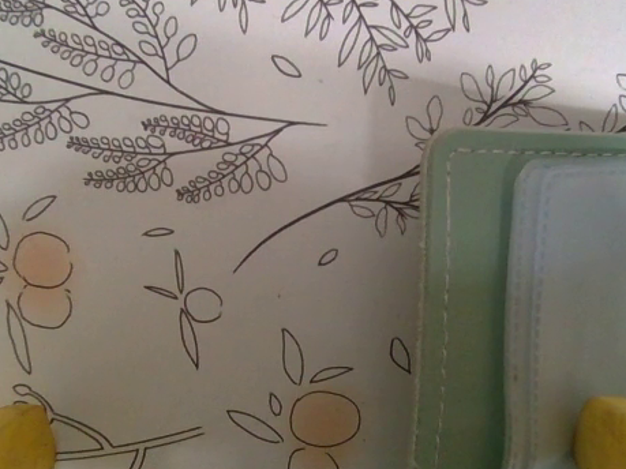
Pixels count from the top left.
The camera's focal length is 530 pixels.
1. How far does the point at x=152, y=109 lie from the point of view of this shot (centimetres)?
Estimated at 9.1 cm.
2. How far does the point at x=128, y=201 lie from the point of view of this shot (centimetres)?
Roughly 9.3 cm from the viewpoint.
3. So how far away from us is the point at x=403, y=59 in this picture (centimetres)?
It's 9.2 cm away.
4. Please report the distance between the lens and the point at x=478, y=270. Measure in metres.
About 0.087 m.
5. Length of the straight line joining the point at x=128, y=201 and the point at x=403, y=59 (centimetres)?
Best guess: 5.4 cm.
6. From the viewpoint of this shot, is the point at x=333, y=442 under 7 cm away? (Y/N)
N
